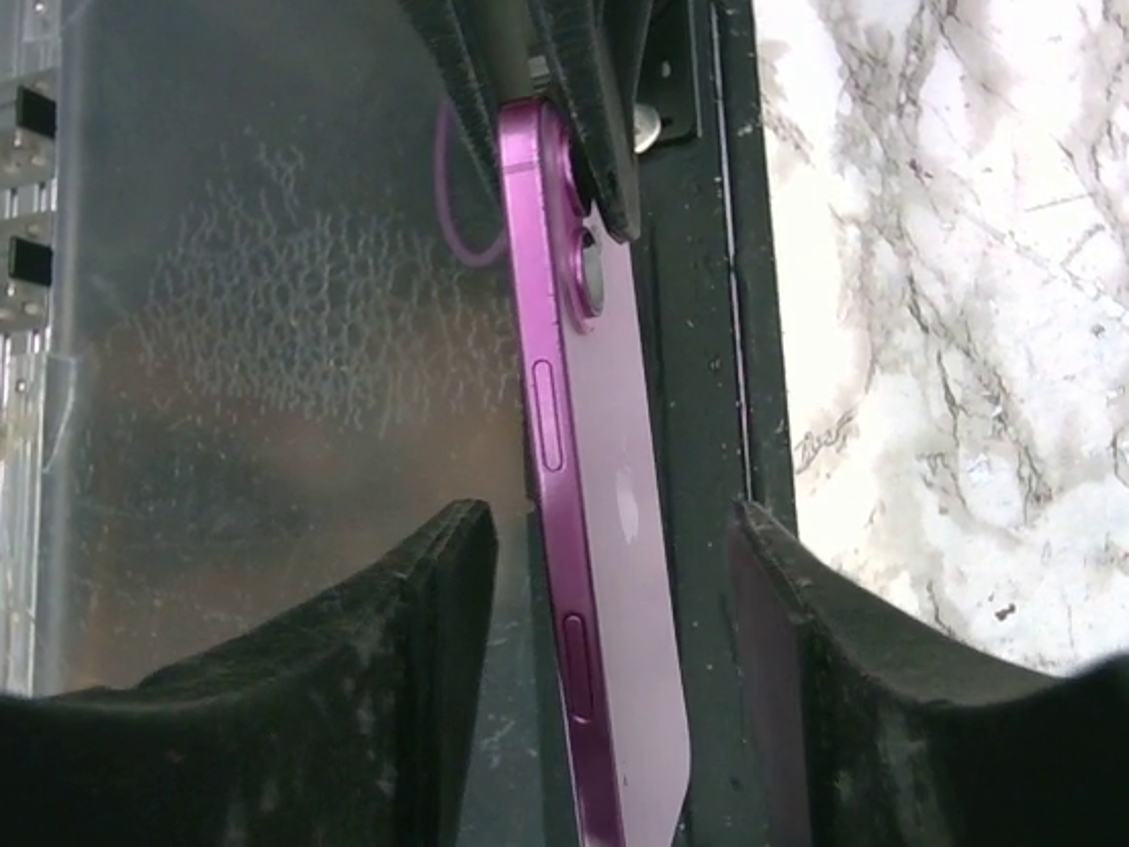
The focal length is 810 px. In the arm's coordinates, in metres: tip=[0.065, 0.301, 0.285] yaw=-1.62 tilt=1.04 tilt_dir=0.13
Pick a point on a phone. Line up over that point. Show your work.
Phone: at (592, 428)
Where the gripper would land: (606, 518)
Error right in the picture ~ 0.003 m
Error up in the picture ~ 0.015 m
Picture right, in the arm's axes = (cos(yaw), sin(yaw)) = (cos(-1.62), sin(-1.62)) = (-0.049, -0.999)
Picture up, in the arm's axes = (-sin(yaw), cos(yaw)) = (0.999, -0.049)
Move = error right * picture right + error up * picture up = 0.003 * (-0.049, -0.999) + 0.015 * (0.999, -0.049) = (0.015, -0.004) m
Goal = tip + move = (0.065, 0.301) + (0.015, -0.004) = (0.080, 0.297) m
Distance to move = sqrt(0.015**2 + (-0.004)**2) = 0.016 m
Lined up to begin with (within 0.02 m)? 0.016 < 0.02, so yes
